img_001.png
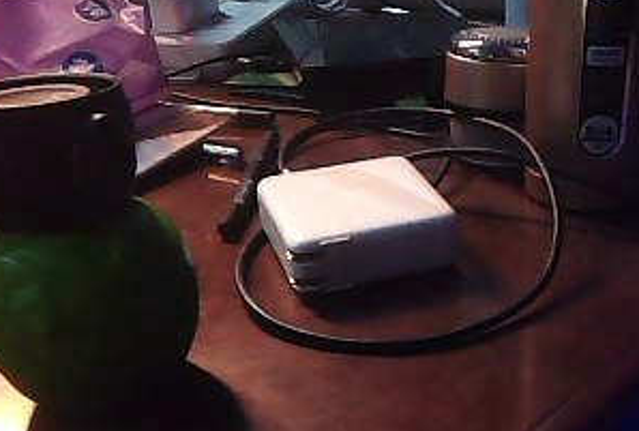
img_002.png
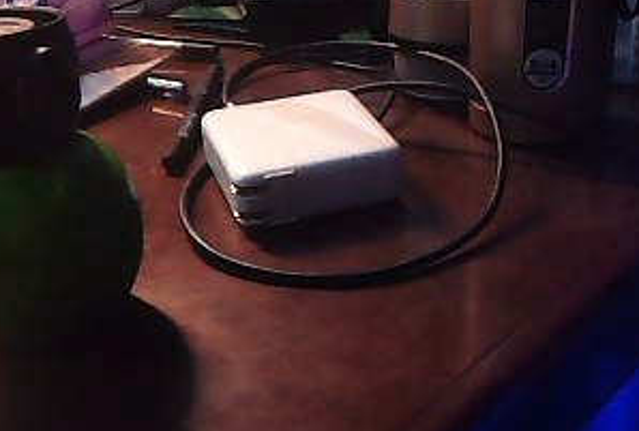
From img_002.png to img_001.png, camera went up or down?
up
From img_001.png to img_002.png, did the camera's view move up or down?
down
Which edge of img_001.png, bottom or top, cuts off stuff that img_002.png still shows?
bottom
